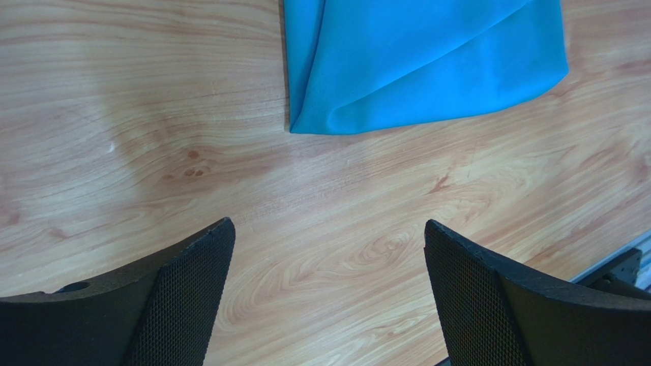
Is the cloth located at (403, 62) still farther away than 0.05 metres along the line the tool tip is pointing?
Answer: Yes
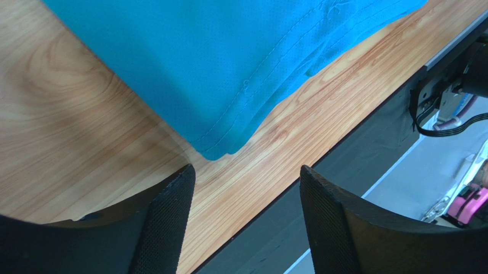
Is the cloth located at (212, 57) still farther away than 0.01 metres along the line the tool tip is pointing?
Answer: Yes
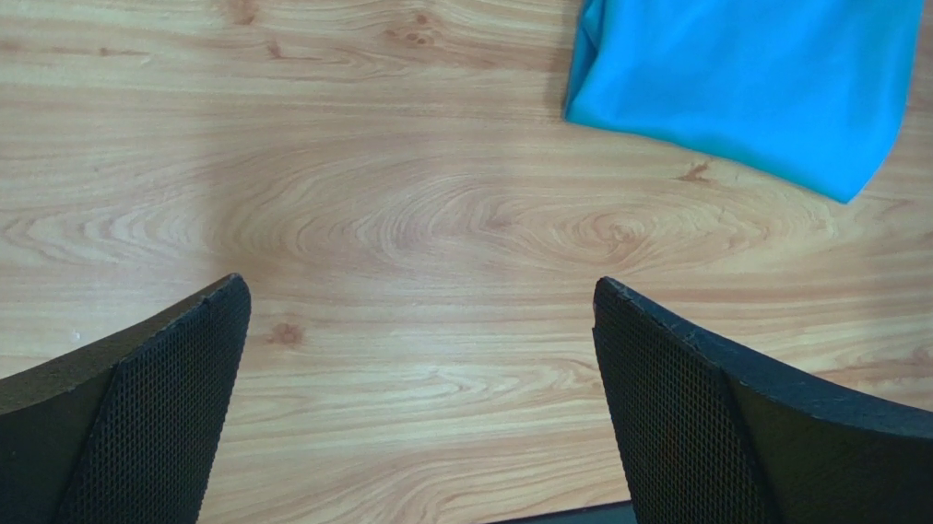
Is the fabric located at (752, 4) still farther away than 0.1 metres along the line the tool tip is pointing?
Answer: Yes
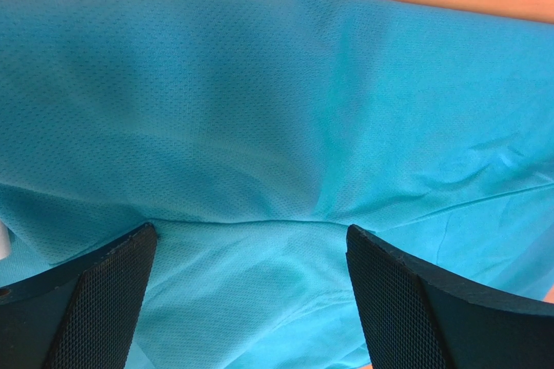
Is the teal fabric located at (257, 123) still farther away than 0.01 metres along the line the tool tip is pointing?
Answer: Yes
